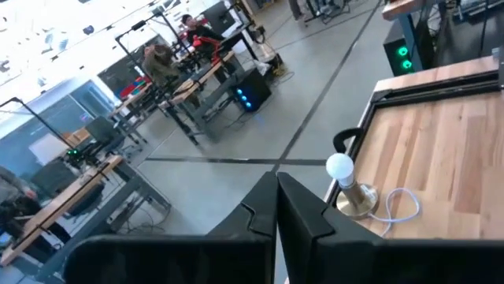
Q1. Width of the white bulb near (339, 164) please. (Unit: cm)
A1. 5.6 cm.

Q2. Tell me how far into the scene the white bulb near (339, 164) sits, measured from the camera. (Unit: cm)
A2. 54.8 cm.

